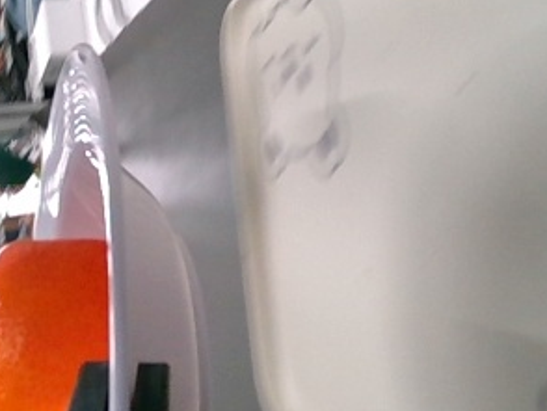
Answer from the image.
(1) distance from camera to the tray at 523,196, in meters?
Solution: 0.25 m
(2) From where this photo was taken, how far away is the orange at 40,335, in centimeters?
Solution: 19 cm
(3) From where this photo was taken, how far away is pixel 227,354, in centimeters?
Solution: 57 cm
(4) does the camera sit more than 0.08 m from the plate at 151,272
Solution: yes
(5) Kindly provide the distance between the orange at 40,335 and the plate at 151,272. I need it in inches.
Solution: 2 in
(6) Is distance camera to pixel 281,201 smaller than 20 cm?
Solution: no
